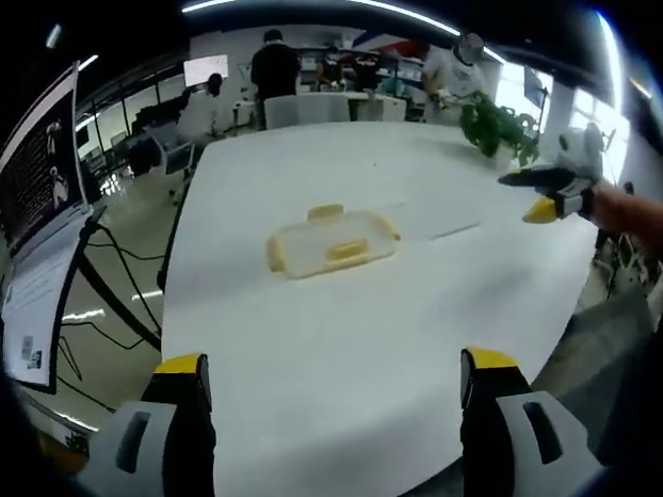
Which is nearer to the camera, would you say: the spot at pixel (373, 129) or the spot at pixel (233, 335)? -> the spot at pixel (233, 335)
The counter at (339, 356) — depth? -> 221mm
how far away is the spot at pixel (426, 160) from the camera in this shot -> 644mm
